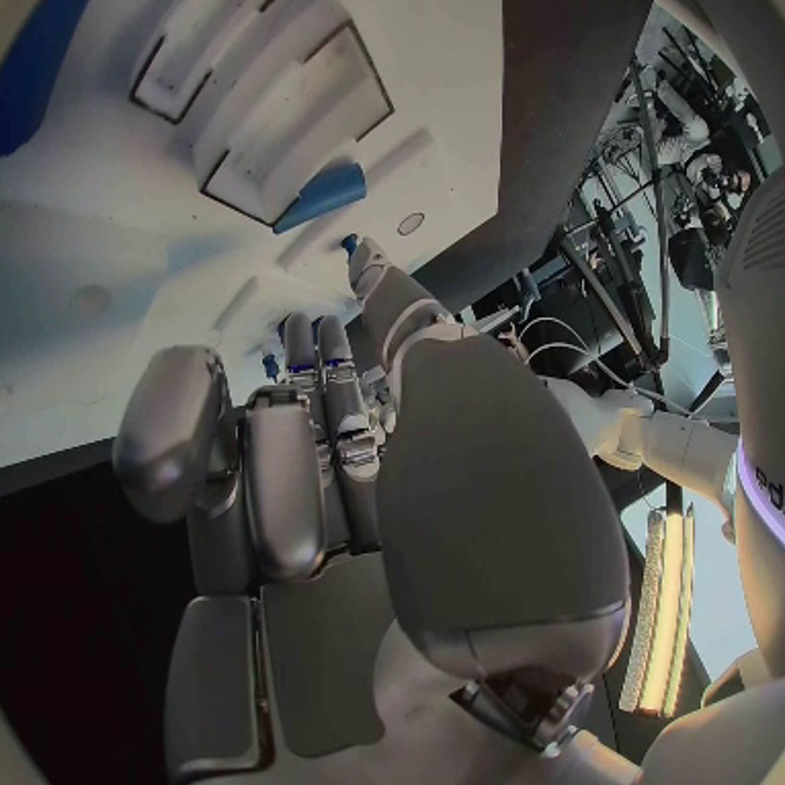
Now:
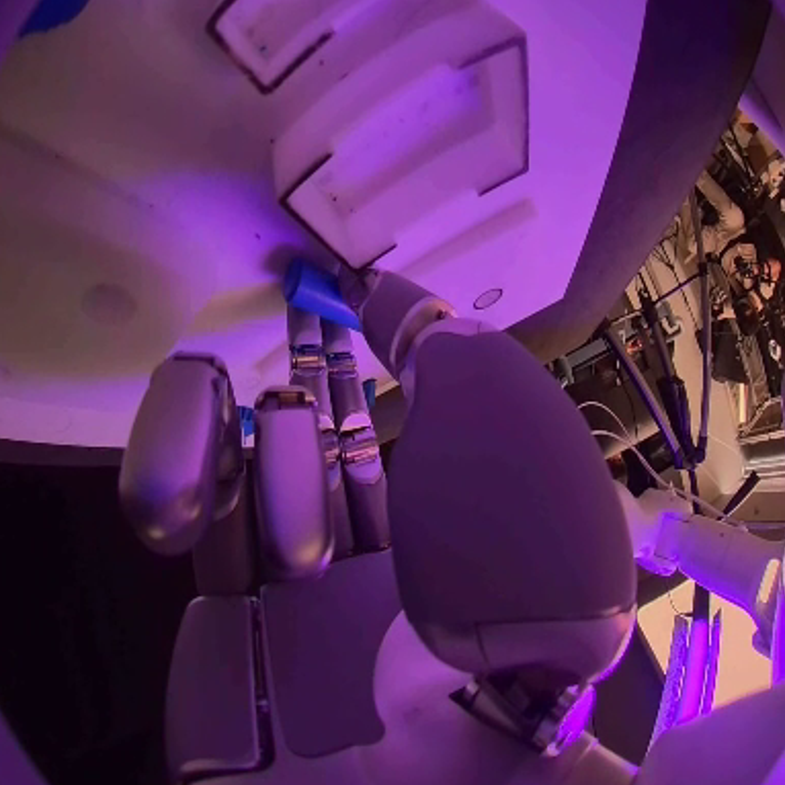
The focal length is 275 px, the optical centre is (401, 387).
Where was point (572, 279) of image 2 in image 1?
[502, 193]
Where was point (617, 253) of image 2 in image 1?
[546, 163]
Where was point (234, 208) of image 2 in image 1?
[173, 201]
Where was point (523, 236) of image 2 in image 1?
[428, 162]
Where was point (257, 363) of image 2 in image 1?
[215, 322]
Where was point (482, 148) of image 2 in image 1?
[358, 102]
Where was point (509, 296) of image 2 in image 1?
[432, 219]
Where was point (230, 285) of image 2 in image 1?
[181, 261]
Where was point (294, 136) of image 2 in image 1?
[206, 139]
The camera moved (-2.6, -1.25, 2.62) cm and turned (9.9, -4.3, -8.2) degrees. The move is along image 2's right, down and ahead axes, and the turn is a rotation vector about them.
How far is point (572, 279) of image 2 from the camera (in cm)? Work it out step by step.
In image 1: (502, 193)
Lens distortion: too large to triangulate
Estimated depth ≈ 22.9 cm
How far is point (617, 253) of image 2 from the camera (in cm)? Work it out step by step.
In image 1: (546, 163)
Lens distortion: too large to triangulate
Estimated depth ≈ 20.9 cm
